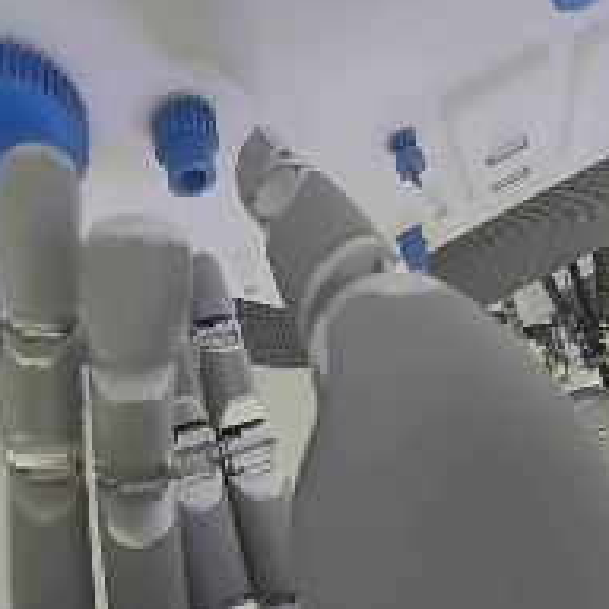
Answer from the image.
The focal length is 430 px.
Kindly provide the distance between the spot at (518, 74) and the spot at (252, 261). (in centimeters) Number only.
16.2
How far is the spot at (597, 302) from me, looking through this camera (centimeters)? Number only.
71.3
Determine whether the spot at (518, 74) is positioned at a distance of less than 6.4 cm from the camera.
No
